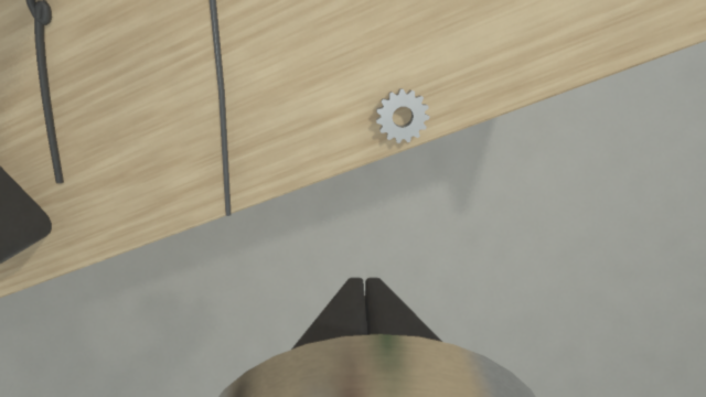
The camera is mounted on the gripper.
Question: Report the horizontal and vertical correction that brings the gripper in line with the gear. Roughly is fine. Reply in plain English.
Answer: 4 cm to the right and 5 cm up.

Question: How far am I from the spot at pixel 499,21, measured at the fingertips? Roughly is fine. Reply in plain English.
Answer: Something like 22 cm.

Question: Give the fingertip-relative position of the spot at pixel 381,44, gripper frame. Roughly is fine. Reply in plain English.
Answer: 2 cm to the right, 10 cm up and 16 cm forward in the gripper frame.

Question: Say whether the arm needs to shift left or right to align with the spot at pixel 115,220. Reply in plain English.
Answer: From what I can see, left.

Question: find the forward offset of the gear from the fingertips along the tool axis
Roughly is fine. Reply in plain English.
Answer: Looks like 15 cm.

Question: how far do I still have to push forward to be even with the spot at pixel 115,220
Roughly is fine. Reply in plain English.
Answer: Approximately 17 cm.

